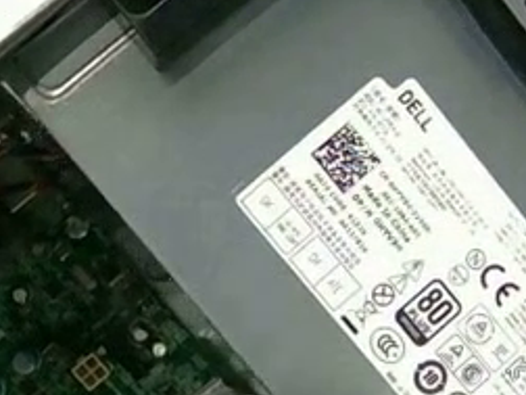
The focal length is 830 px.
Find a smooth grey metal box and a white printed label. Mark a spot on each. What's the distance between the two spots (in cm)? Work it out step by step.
Smooth grey metal box: at (168, 143), depth ≈ 15.6 cm
White printed label: at (383, 210), depth ≈ 16.3 cm
Difference across the image ≈ 4.3 cm
Depth difference = 16.3 - 15.6 = 0.7 cm
Straight-line distance = √(difference across the image² + depth difference²) = √(4.3² + 0.7²) = 4.4 cm
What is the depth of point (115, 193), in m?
0.16
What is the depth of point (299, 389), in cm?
16.3
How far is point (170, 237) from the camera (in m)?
0.16
